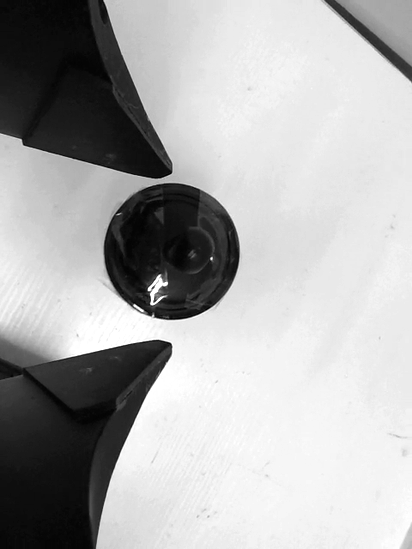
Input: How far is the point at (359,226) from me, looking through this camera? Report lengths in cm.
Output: Approximately 29.9 cm
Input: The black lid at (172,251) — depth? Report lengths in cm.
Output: Approximately 12.2 cm
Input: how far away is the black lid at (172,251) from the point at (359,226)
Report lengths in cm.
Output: Approximately 23.6 cm
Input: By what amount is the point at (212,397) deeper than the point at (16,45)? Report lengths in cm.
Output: Approximately 20.3 cm
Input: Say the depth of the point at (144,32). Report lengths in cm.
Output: Approximately 24.7 cm
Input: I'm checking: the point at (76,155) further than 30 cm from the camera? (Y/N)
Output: N
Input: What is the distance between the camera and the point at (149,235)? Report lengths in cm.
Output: Approximately 14.5 cm
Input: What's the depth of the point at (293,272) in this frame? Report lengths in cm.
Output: Approximately 28.5 cm
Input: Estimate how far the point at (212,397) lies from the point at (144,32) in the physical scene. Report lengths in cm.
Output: Approximately 28.8 cm
